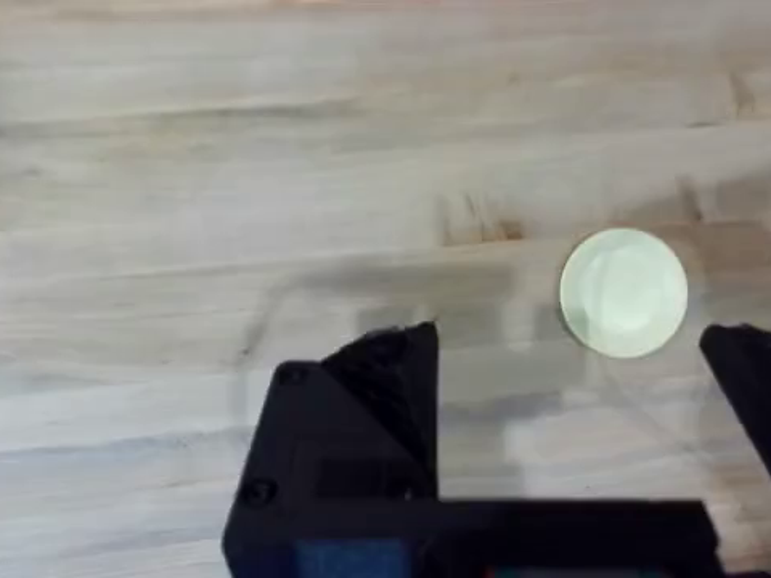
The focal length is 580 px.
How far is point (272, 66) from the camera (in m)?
0.512
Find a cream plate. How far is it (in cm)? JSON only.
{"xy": [622, 293], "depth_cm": 52.2}
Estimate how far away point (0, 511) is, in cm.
48.3
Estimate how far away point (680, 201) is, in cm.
53.0
